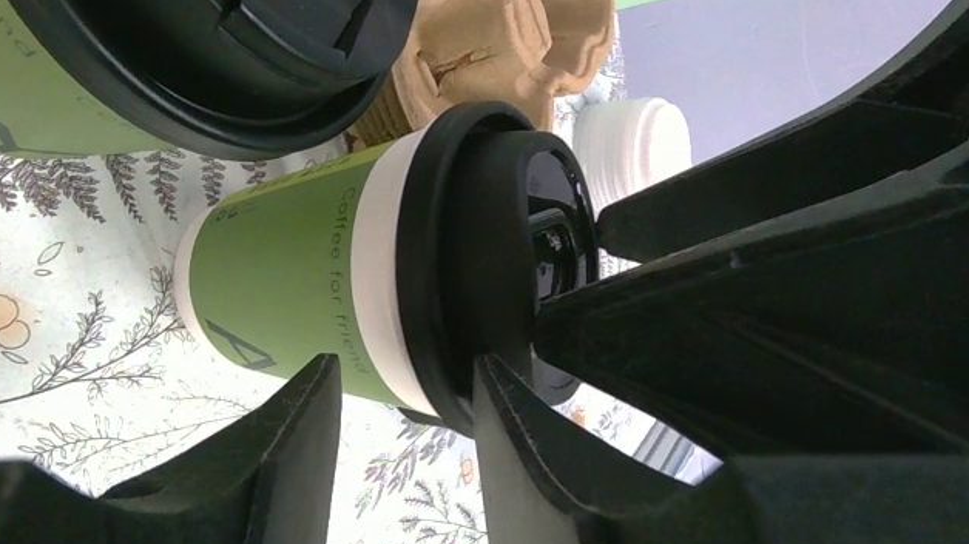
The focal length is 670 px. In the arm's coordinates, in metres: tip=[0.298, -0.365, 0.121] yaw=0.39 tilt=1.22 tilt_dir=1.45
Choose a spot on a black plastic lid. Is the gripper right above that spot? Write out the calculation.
Black plastic lid: pixel (216, 6)
Spot straight below the gripper: (409, 359)
Offset right in the image ≈ -0.065 m
Offset up in the image ≈ 0.052 m
Image right, in the arm's axes = (cos(yaw), sin(yaw)) = (cos(0.39), sin(0.39)) = (0.925, 0.380)
Image up, in the arm's axes = (-sin(yaw), cos(yaw)) = (-0.380, 0.925)
Move = offset right × image right + offset up × image up = -0.065 × (0.925, 0.380) + 0.052 × (-0.380, 0.925) = (-0.080, 0.023) m
New position = tip + move = (0.298, -0.365) + (-0.080, 0.023) = (0.218, -0.342) m
Length of the move = √((-0.080)² + 0.023²) = 0.083 m
Lined up (within 0.02 m)? 0.083 ≥ 0.02, so no
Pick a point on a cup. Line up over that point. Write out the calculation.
Cup: pixel (127, 25)
Spot straight below the gripper: (409, 359)
Offset right in the image ≈ -0.071 m
Offset up in the image ≈ 0.051 m
Image right, in the arm's axes = (cos(yaw), sin(yaw)) = (cos(0.39), sin(0.39)) = (0.925, 0.380)
Image up, in the arm's axes = (-sin(yaw), cos(yaw)) = (-0.380, 0.925)
Move = offset right × image right + offset up × image up = -0.071 × (0.925, 0.380) + 0.051 × (-0.380, 0.925) = (-0.085, 0.020) m
New position = tip + move = (0.298, -0.365) + (-0.085, 0.020) = (0.213, -0.345) m
Length of the move = √((-0.085)² + 0.020²) = 0.087 m
Lined up to begin with (within 0.02 m)? 0.087 ≥ 0.02, so no
